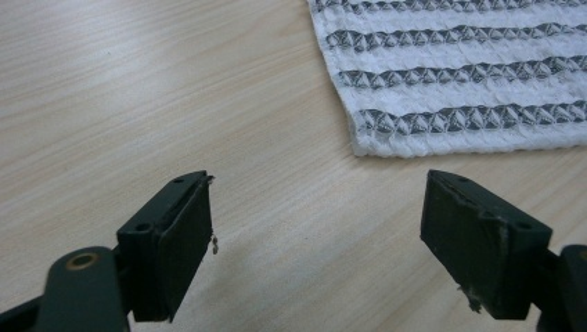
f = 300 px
Pixel column 562, row 147 and pixel column 346, row 82: distance?
A. 4.5 inches
B. 7.4 inches
A.
Who's closer to the camera, pixel column 121, row 198 or pixel column 422, row 228?
A. pixel column 121, row 198
B. pixel column 422, row 228
B.
For pixel column 184, row 105 and pixel column 69, row 35, whose distance to the camera is larger?
A. pixel column 184, row 105
B. pixel column 69, row 35
B.
If I'm looking through this camera, how far away is pixel column 398, row 68?
A. 10.6 inches
B. 7.0 inches
B.
